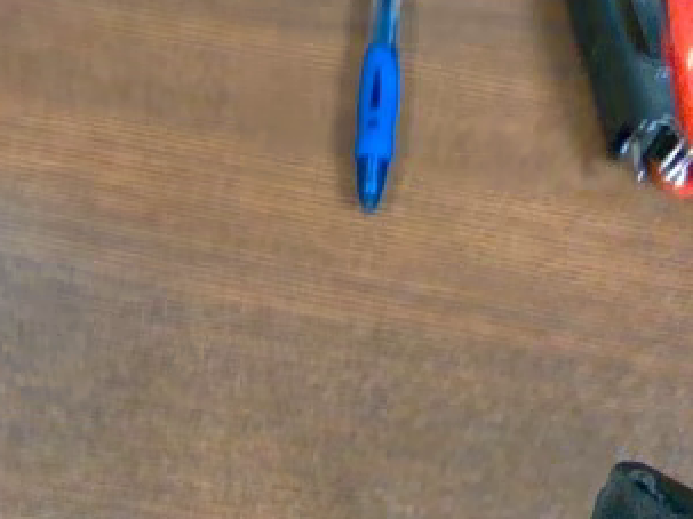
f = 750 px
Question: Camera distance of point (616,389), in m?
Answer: 0.207m

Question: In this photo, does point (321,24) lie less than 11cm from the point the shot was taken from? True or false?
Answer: False

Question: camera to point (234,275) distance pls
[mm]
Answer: 202mm

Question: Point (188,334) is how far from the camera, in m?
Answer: 0.192m

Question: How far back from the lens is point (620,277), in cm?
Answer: 22.2cm

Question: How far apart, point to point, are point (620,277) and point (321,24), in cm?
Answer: 12.1cm

